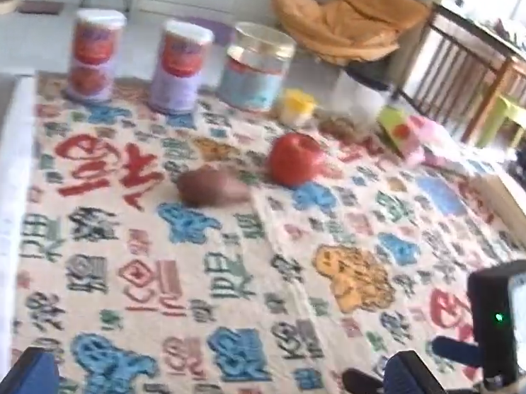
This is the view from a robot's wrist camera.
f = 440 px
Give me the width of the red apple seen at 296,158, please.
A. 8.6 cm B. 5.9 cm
B
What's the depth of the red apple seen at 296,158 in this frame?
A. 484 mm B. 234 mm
A
